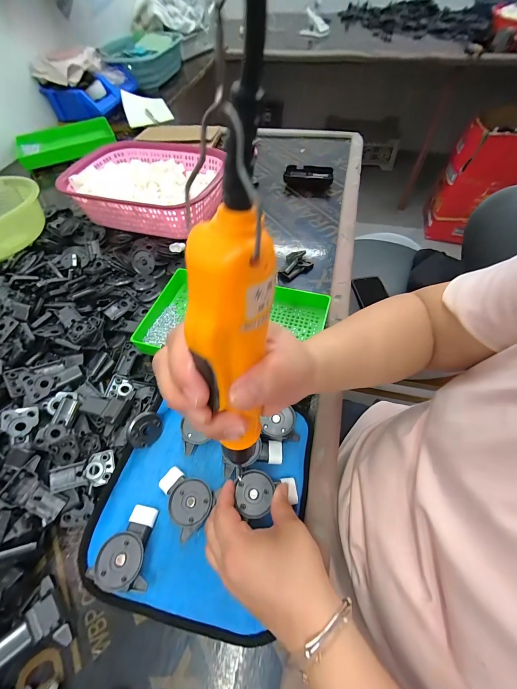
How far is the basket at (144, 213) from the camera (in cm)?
59.0
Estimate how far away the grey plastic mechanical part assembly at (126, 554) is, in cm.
27.7
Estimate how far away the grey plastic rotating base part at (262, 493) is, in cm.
29.4
